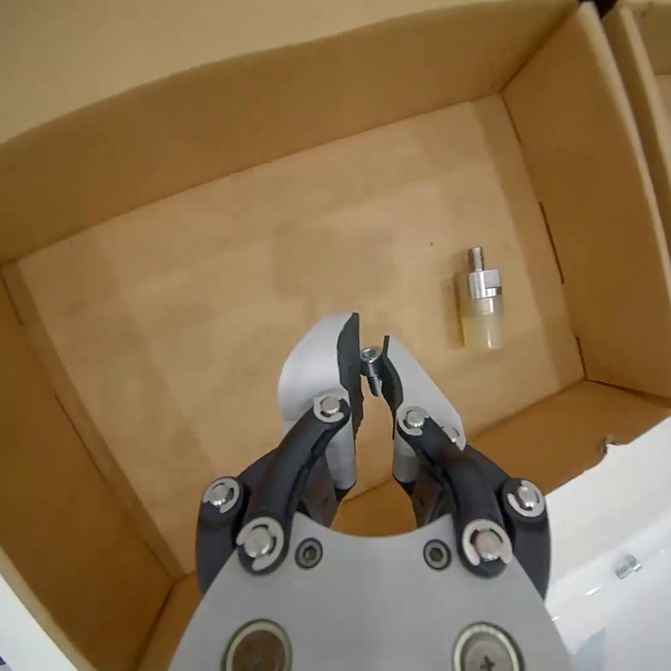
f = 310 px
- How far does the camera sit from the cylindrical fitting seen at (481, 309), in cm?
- The depth is 17.5 cm.
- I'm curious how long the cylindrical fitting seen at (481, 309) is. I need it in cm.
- 6.1 cm end to end.
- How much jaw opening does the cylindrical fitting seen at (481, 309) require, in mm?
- About 25 mm.
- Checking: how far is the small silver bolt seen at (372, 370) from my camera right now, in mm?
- It's roughly 128 mm from the lens.
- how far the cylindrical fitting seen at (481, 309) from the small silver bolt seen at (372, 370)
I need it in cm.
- Close to 8.4 cm.
